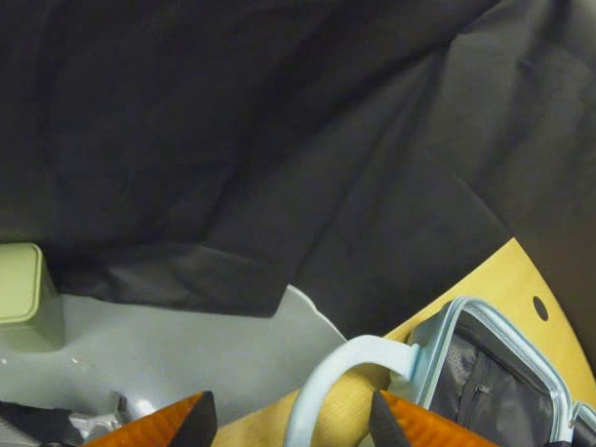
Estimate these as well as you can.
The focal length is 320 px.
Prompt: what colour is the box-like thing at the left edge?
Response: Pale green

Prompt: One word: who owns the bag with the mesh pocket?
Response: Unknown

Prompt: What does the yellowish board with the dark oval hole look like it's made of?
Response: It looks like it's made of wood.

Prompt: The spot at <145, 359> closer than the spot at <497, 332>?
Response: no

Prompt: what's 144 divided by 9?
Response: 144 divided by 9 is 16.

